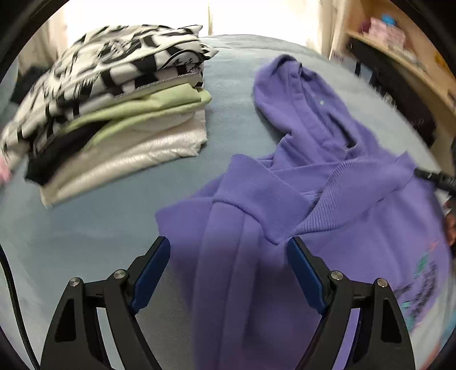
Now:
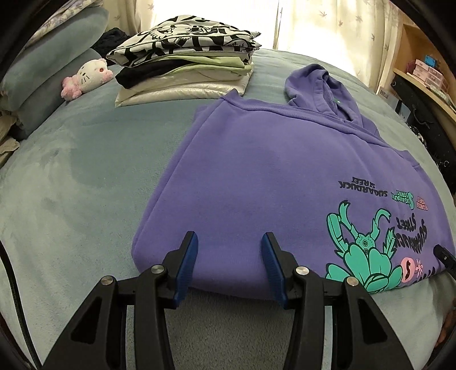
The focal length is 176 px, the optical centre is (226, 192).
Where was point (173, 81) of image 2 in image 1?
[99, 155]
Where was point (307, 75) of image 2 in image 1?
[275, 72]
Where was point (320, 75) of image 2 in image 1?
[295, 71]
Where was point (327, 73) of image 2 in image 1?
[300, 64]
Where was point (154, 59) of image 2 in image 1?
[58, 133]
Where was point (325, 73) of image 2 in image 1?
[299, 65]
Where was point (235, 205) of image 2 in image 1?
out of view
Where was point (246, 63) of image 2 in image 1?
[199, 87]
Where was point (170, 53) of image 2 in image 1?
[76, 115]
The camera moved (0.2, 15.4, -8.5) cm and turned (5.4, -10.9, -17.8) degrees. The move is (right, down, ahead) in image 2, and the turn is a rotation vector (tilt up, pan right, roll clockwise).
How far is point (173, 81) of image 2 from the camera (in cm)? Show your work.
Same point in image 1: (99, 155)
Lens distortion: too large to triangulate
Depth ≈ 28.7 cm
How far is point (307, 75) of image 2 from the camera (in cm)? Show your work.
Same point in image 1: (275, 72)
Lens distortion: too large to triangulate
Depth ≈ 35.9 cm
